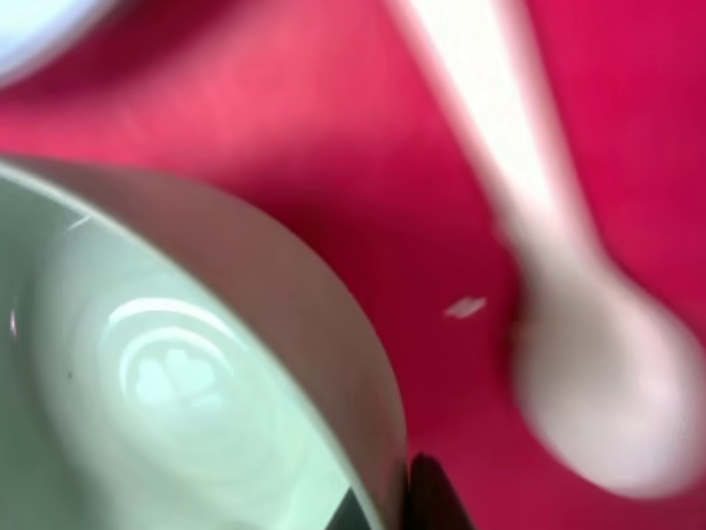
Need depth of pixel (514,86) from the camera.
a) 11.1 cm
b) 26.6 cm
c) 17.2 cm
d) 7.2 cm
a) 11.1 cm
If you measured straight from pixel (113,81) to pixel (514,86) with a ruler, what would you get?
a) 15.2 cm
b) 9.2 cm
b) 9.2 cm
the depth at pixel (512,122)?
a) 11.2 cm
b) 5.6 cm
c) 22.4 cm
a) 11.2 cm
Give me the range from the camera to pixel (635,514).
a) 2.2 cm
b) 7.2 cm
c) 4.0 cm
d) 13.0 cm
d) 13.0 cm
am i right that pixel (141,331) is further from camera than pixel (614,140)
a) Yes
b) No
a) Yes
